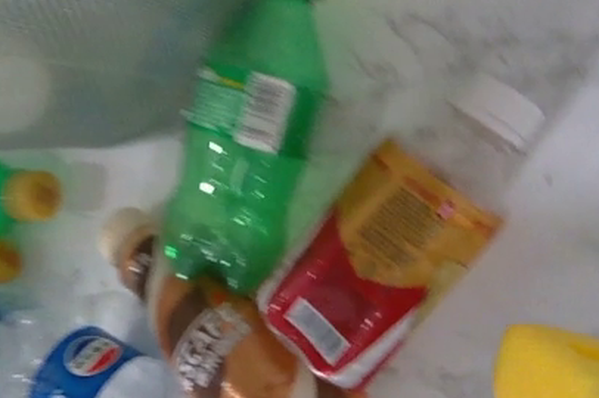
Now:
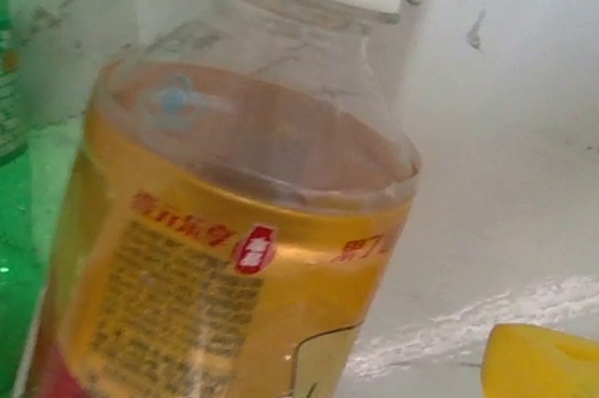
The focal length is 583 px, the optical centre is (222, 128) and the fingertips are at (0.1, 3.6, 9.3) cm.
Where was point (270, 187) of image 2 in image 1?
[458, 189]
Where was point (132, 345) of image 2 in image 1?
[378, 235]
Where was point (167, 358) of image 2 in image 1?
[392, 243]
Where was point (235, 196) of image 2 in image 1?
[445, 187]
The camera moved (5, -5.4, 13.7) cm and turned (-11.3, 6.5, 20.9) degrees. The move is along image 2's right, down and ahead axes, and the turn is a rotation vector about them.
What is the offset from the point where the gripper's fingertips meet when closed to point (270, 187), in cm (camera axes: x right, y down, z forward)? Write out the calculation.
In image 1: (458, 189)
Lens distortion: small
Corrected for the turn = (458, 189) rotated by (11.3, -6.5, -20.9) degrees = (373, 2)
Parallax in y = 2 - 187 = -185 px
Pixels from centre = 2 - 128 = -126 px
Depth = (focal length · move down - pixels from centre · move ahead) / parallax = (583 · (-5.4) - (-126) · 13.7) / (-185) = (-3148.2 - (-1726.2)) / (-185) = -1422 / (-185) = 7.7 cm
Right of the camera = (x - centre x) · depth / focal length = (270 - 222) · 7.7 / 583 = 0.6 cm
Down from the camera = (y - centre y) · depth / focal length = (187 - 128) · 7.7 / 583 = 0.8 cm
Offset = (right, down, depth) - fingertips = (0.6, 0.8, 7.7) - (0.1, 3.6, 9.3) = (0.5, -2.8, -1.6) cm
Between the fingers? no
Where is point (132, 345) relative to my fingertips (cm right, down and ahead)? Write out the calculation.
In image 1: (378, 235)
Lens distortion: small
Corrected for the turn = (378, 235) rotated by (11.3, -6.5, -20.9) degrees = (316, 71)
Parallax in y = 71 - 345 = -274 px
Pixels from centre = 71 - 128 = -57 px
Depth = (focal length · move down - pixels from centre · move ahead) / parallax = (583 · (-5.4) - (-57) · 13.7) / (-274) = (-3148.2 - (-780.9)) / (-274) = -2367.3 / (-274) = 8.6 cm
Right of the camera = (x - centre x) · depth / focal length = (132 - 222) · 8.6 / 583 = -1.3 cm
Down from the camera = (y - centre y) · depth / focal length = (345 - 128) · 8.6 / 583 = 3.2 cm
Offset = (right, down, depth) - fingertips = (-1.3, 3.2, 8.6) - (0.1, 3.6, 9.3) = (-1.4, -0.4, -0.7) cm
Between the fingers? yes
